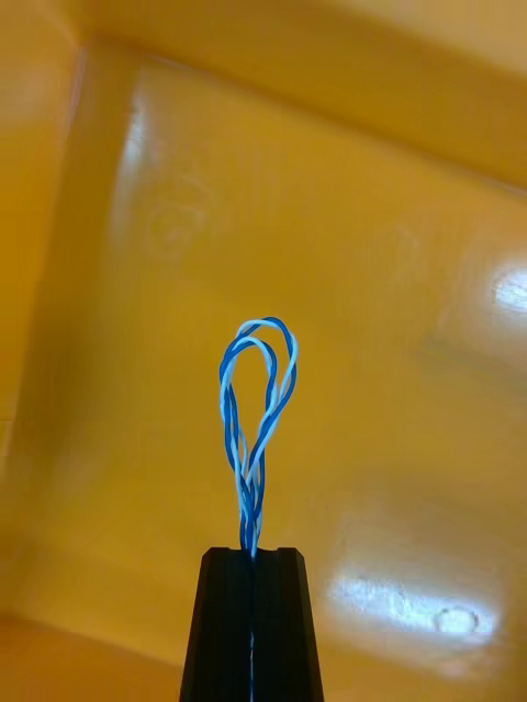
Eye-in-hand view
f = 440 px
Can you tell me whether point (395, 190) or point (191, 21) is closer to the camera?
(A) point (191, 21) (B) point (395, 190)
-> A
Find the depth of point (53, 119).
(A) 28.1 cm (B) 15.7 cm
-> B
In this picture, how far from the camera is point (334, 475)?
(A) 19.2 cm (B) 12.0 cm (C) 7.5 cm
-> A
